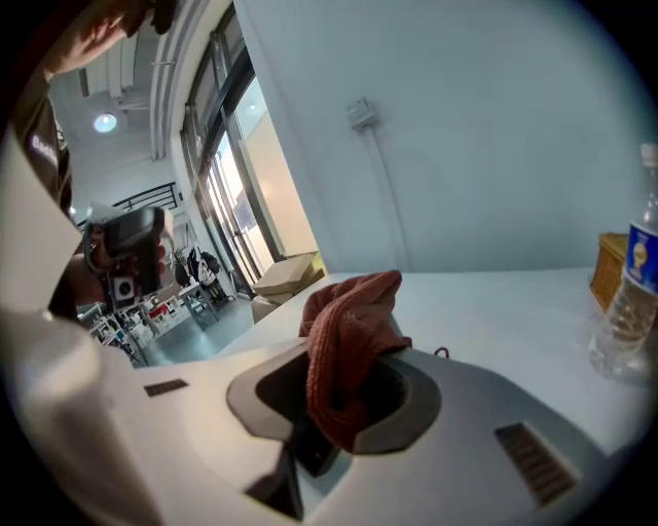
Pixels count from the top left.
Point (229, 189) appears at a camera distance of 1636 millimeters.
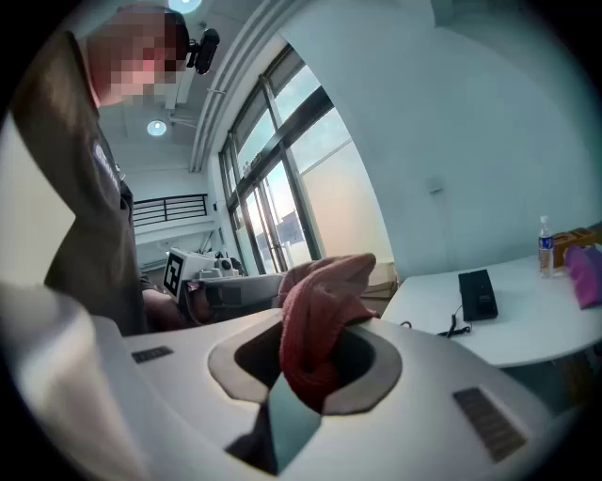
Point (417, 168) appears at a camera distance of 660 millimeters.
